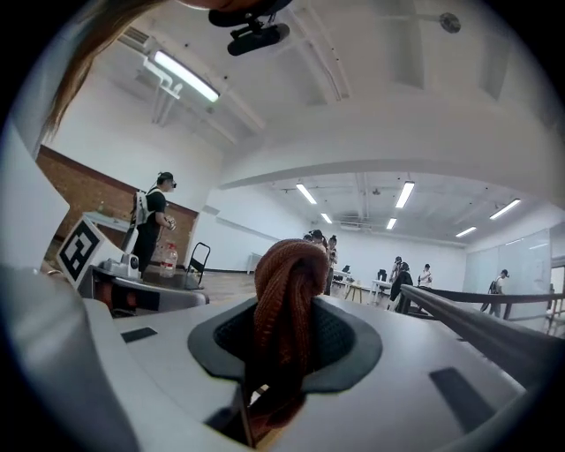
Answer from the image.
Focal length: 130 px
Out of pixel (191, 159) and pixel (251, 223), closest to the camera is pixel (191, 159).
Out of pixel (267, 196) and pixel (309, 124), closest to the camera is pixel (309, 124).
Out of pixel (185, 187) and pixel (355, 179), closest to the camera is pixel (185, 187).
The estimated distance from pixel (355, 179) to pixel (309, 124) is 2.19 metres.
Taking depth into account, pixel (307, 134) and pixel (267, 196) are 3.27 metres apart.
The camera sees pixel (307, 134) at a depth of 1.71 metres.
Pixel (185, 187) and pixel (251, 223) sit about 2.24 metres from each other.
